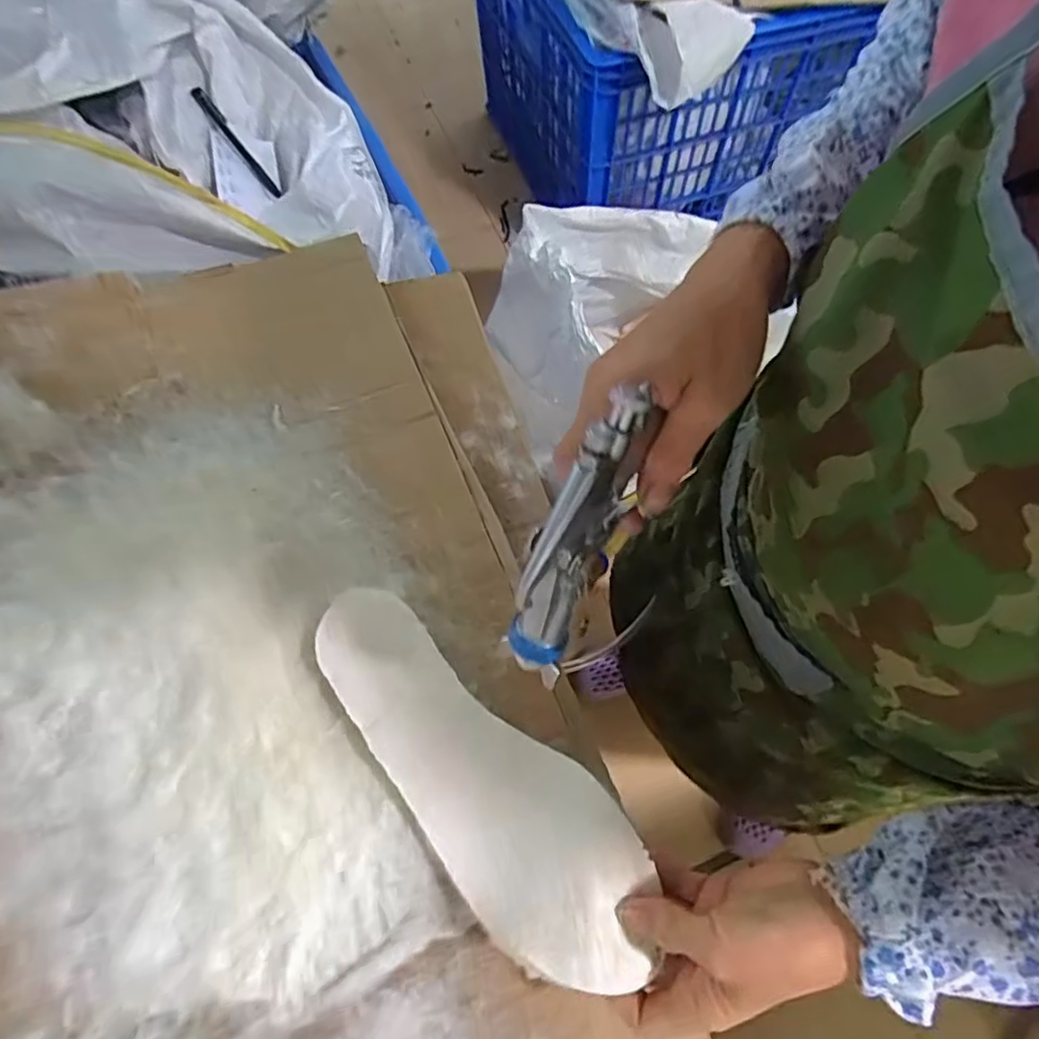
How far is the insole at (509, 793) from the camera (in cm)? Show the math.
Edges: (366, 589), (636, 994)
Physical span parallel to the image plane ≈ 28.8 cm
Span in pixels = √((636 - 366)² + (994 - 589)²) = 487 px
Focal length ≈ 620 px
Depth = focal length · physical span / span in pixels = 620 · 28.8 / 487 = 36.7 cm
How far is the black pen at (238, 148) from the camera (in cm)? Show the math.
Edges: (193, 88), (278, 199)
Physical span parallel to the image plane ≈ 15.3 cm
Span in pixels = √((278 - 193)² + (199 - 88)²) = 140 px
Depth = focal length · physical span / span in pixels = 620 · 15.3 / 140 = 67.8 cm
